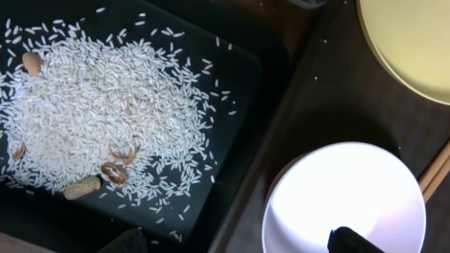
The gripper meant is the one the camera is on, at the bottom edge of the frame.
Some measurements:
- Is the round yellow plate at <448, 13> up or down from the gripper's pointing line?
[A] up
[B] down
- [A]
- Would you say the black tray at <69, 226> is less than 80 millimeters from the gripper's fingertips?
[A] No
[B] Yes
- [A]
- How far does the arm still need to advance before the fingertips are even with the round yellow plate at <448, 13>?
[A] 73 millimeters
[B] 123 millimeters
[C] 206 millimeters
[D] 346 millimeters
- [C]
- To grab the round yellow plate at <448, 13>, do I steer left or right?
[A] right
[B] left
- [A]
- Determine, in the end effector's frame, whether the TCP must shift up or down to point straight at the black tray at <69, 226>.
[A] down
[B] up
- [A]
